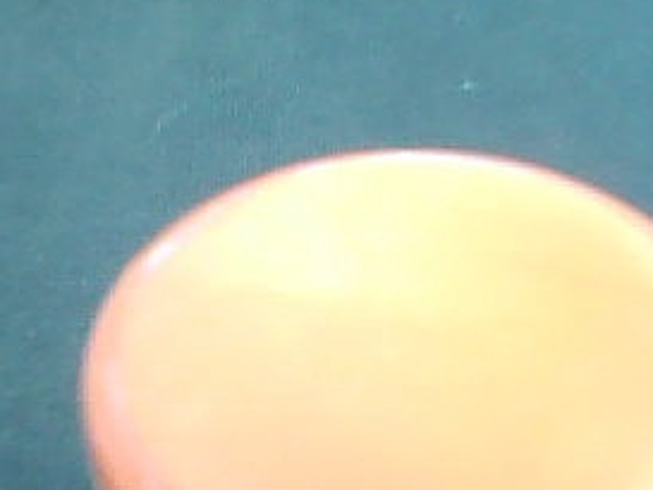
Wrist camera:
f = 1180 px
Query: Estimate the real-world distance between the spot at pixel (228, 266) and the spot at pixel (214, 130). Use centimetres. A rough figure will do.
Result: roughly 48 centimetres
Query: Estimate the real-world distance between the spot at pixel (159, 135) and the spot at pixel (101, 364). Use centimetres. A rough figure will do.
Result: roughly 49 centimetres
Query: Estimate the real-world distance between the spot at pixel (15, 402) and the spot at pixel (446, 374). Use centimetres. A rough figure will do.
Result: roughly 41 centimetres
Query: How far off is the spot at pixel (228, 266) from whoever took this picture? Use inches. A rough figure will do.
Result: roughly 4 inches
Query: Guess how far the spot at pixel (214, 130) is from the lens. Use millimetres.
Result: roughly 565 millimetres
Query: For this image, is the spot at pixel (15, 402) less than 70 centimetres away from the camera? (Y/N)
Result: Y
